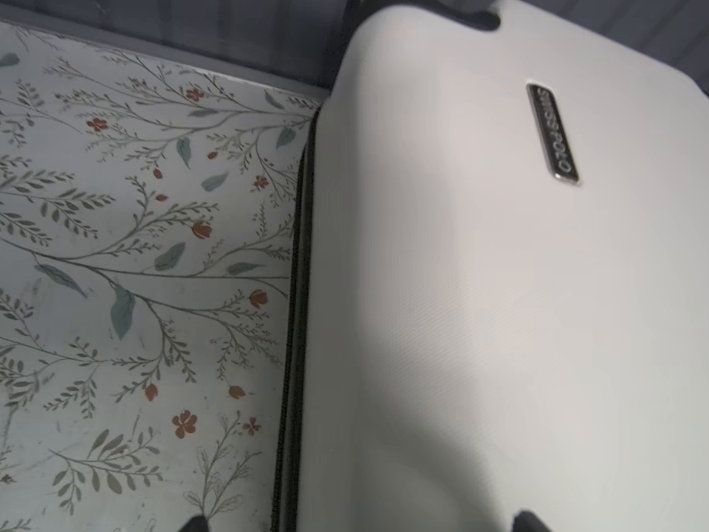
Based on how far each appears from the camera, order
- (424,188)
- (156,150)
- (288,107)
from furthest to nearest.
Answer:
(288,107)
(156,150)
(424,188)

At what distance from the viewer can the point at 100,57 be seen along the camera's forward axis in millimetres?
403

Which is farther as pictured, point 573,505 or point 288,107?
point 288,107

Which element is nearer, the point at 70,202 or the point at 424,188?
the point at 424,188

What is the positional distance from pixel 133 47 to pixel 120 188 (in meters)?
0.165

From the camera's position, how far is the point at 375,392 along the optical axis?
111 millimetres

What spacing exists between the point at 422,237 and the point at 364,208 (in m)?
0.023

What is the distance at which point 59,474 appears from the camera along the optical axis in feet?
0.799

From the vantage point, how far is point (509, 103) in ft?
0.595

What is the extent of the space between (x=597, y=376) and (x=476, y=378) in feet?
0.147

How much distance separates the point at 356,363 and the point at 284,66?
0.449 metres

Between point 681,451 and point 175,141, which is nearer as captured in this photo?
point 681,451

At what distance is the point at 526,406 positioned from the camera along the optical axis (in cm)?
11.2

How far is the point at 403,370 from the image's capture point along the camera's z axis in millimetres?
112

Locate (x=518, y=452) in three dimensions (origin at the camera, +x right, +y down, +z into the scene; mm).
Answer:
(44, 47, 105)

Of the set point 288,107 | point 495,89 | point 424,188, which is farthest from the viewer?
point 288,107

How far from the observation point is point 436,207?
137 millimetres

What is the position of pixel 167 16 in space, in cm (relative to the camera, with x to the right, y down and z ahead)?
(-19.0, -23.5, 44.0)

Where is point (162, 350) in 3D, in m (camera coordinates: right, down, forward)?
(-0.140, 0.059, 0.296)

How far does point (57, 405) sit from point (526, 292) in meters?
0.291

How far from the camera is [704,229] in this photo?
0.612 feet

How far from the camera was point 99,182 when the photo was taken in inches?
13.54
